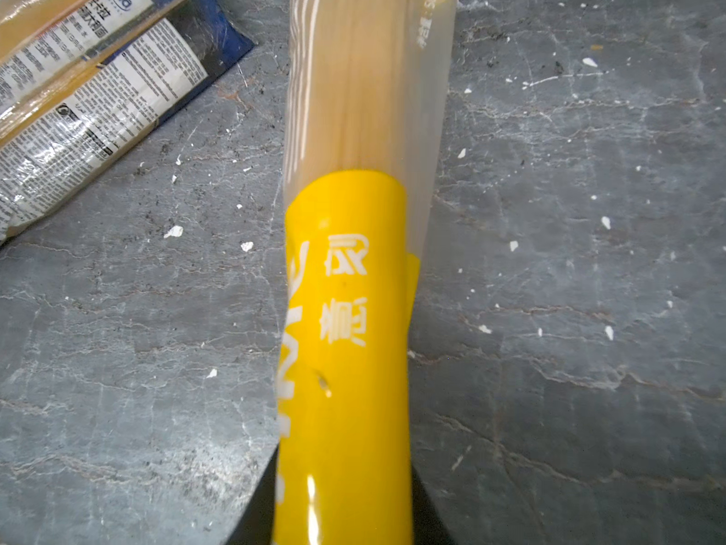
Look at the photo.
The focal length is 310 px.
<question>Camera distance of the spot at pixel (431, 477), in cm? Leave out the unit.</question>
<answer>7.5</answer>
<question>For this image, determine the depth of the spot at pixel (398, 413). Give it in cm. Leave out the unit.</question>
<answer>6.6</answer>
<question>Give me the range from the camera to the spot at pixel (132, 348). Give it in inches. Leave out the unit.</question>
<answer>6.9</answer>
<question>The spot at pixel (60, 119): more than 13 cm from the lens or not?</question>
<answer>yes</answer>
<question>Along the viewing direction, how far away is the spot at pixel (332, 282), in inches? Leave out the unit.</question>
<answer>2.8</answer>
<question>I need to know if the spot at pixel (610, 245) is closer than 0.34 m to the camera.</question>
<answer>yes</answer>
